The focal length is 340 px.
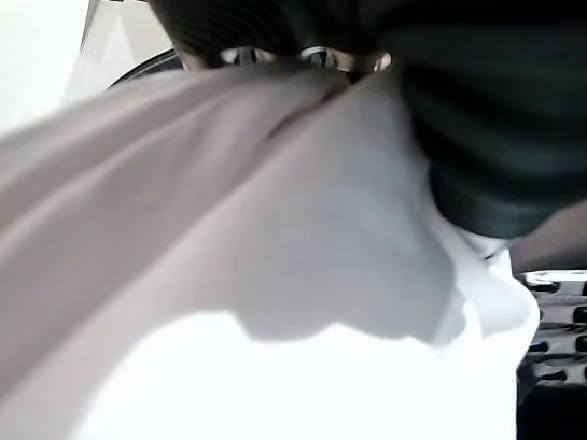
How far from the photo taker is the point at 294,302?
0.079 m

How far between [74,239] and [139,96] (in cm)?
4.1

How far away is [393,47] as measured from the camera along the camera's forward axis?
6.5 centimetres

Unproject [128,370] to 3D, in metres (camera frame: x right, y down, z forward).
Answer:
(-0.036, 0.033, 0.072)

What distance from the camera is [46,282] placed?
2.98 inches

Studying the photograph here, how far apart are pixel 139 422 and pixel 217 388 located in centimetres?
1.7

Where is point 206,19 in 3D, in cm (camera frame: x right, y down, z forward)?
(-2.0, -4.5, 8.2)

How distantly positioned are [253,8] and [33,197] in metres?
0.066

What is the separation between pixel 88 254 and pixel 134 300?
1.5 centimetres

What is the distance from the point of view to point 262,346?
76 mm

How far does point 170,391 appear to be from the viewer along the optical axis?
7.2cm

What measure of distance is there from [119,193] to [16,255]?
25mm

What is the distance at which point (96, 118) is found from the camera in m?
0.090

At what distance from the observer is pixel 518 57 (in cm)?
5.2

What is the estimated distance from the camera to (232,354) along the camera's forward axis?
2.98 inches

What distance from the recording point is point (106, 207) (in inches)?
3.21

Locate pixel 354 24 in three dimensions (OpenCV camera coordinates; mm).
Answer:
(13, -41, 74)

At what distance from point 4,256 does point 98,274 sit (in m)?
0.018
